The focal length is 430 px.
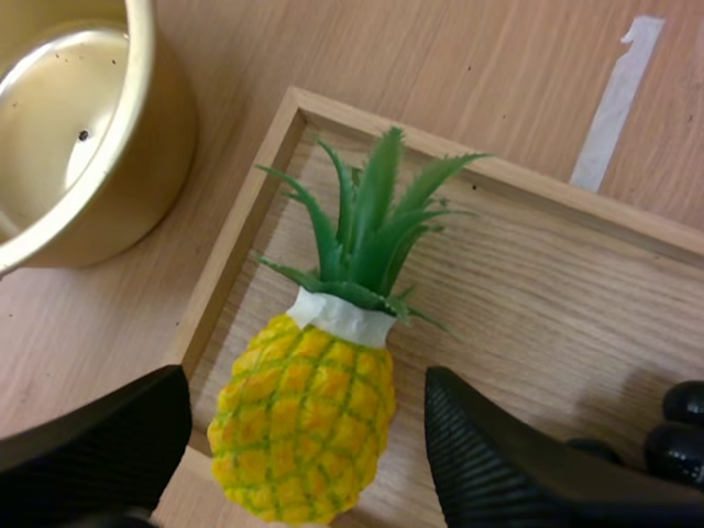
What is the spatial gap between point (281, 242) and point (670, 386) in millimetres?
166

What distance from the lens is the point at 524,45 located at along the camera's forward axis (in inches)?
7.58

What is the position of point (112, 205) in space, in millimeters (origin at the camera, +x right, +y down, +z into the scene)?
(-94, -25, 164)

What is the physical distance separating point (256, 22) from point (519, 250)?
0.173 metres

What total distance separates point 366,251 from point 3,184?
21.9 cm

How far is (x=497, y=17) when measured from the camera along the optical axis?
0.643ft

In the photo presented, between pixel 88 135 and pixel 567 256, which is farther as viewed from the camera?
pixel 88 135

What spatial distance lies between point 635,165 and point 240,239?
0.558ft

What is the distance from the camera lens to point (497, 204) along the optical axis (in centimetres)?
17.7

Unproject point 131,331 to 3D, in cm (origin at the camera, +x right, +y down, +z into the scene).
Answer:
(-11.0, 3.1, 20.8)

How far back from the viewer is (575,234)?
17.1 cm

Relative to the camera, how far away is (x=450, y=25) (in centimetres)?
19.9

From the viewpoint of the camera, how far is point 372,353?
0.137 meters

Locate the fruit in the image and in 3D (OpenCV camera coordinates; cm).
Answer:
(306, 416), at (-1.4, 4.3, 12.4)

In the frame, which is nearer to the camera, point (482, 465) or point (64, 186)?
point (482, 465)

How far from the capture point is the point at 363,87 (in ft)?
0.666

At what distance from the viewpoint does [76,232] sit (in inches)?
6.33

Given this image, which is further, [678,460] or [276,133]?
[276,133]
